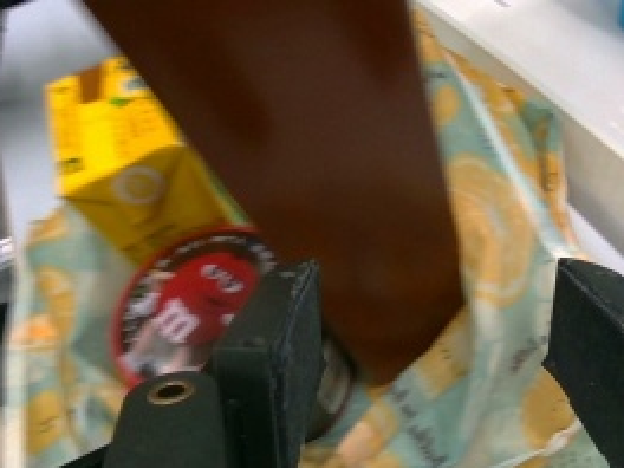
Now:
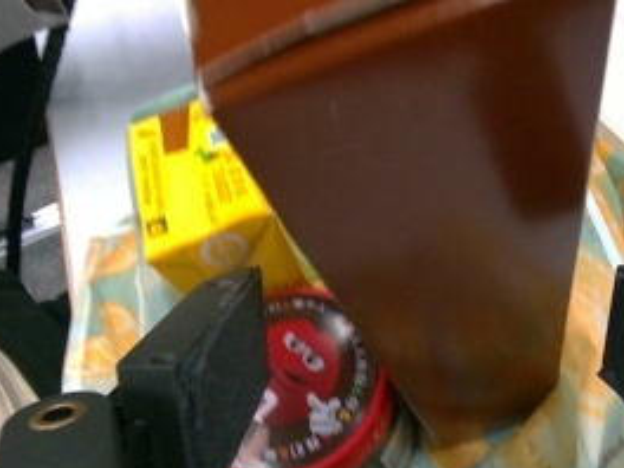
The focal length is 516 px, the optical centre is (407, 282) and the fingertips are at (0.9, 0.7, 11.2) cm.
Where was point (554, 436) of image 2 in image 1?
[467, 342]
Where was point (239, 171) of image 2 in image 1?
[151, 112]
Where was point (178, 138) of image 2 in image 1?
[92, 90]
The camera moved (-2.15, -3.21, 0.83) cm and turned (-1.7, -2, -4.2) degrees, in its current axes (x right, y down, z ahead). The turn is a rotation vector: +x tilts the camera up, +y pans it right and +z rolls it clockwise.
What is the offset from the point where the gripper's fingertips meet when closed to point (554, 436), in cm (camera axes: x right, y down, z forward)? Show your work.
Same point in image 1: (467, 342)
Lens distortion: small
With the camera's turn undone = (467, 342) rotated by (1.7, 2, 4.2) degrees = (481, 332)
Disparity in y = 332 - 436 = -104 px
Pixels from centre = 332 - 282 = 50 px
Depth = (focal length * move down - pixels from centre * move ahead) / disparity = (516 * (-3.21) - 50 * 0.83) / (-104) = (-1656.36 - 41.5) / (-104) = -1697.86 / (-104) = 16.3 cm
Right of the camera = (x - centre x) * depth / focal length = (554 - 407) * 16.3 / 516 = 4.6 cm
Down from the camera = (y - centre y) * depth / focal length = (436 - 282) * 16.3 / 516 = 4.9 cm
Offset = (right, down, depth) - fingertips = (4.6, 4.9, 16.3) - (0.9, 0.7, 11.2) = (3.7, 4.2, 5.1) cm
If I closed now, would that point be between the fingertips? no
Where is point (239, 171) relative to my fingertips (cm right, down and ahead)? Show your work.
Same point in image 1: (151, 112)
Lens distortion: small
With the camera's turn undone = (151, 112) rotated by (1.7, 2, 4.2) degrees = (184, 80)
Disparity in y = 80 - 171 = -91 px
Pixels from centre = 80 - 282 = -202 px
Depth = (focal length * move down - pixels from centre * move ahead) / disparity = (516 * (-3.21) - (-202) * 0.83) / (-91) = (-1656.36 - (-167.66)) / (-91) = -1488.7 / (-91) = 16.4 cm
Right of the camera = (x - centre x) * depth / focal length = (239 - 407) * 16.4 / 516 = -5.3 cm
Down from the camera = (y - centre y) * depth / focal length = (171 - 282) * 16.4 / 516 = -3.5 cm
Offset = (right, down, depth) - fingertips = (-5.3, -3.5, 16.4) - (0.9, 0.7, 11.2) = (-6.2, -4.2, 5.2) cm
If I closed now, would that point be between the fingertips? no
